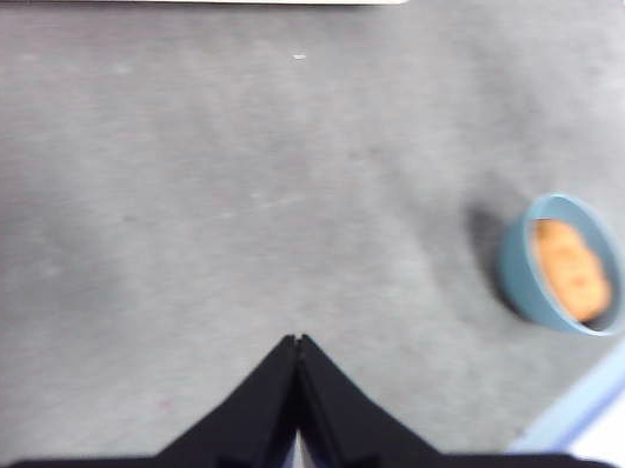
Prompt: Tell the distance of the fingers tips to the bowl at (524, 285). I need it in centimetres. Tell me briefly.
Response: My estimate: 35.2 cm.

